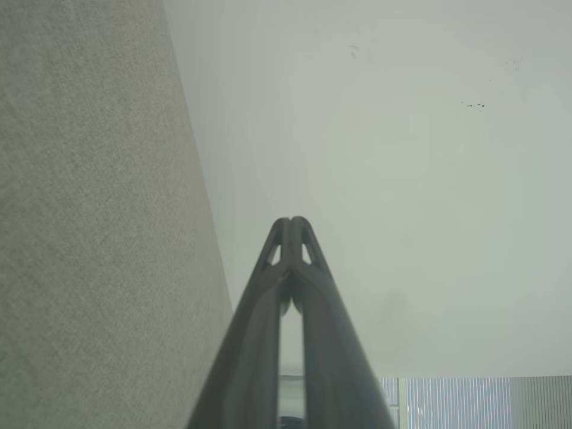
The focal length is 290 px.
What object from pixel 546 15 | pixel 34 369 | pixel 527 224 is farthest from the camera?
pixel 527 224

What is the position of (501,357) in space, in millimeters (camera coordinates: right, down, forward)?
(719, 480, 924)

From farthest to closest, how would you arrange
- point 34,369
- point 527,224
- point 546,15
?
point 527,224, point 546,15, point 34,369

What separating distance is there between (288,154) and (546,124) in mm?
528

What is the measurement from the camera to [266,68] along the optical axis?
0.530 meters

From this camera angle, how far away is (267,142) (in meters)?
0.618

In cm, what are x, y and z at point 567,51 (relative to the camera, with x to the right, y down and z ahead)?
(49.8, -28.9, 45.7)

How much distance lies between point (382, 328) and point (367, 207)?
458mm

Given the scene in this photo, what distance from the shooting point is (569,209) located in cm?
63.5

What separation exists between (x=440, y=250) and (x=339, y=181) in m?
0.340

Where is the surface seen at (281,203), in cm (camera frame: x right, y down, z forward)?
(-1.0, -2.7, 71.2)

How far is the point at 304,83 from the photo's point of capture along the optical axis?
0.541 metres

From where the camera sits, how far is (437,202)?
2.195 feet

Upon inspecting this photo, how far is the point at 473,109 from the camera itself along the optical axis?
542 mm

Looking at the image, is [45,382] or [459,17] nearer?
[45,382]

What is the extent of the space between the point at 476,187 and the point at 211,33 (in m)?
0.634

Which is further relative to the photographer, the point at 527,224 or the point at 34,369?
the point at 527,224

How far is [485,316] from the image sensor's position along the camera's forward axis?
85.6 centimetres

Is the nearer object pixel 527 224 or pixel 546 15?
pixel 546 15

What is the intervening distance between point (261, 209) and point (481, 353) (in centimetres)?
88.1

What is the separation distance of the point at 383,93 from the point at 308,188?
0.257 metres

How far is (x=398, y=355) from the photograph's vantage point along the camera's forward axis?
956 mm

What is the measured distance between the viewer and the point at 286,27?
48.8 cm
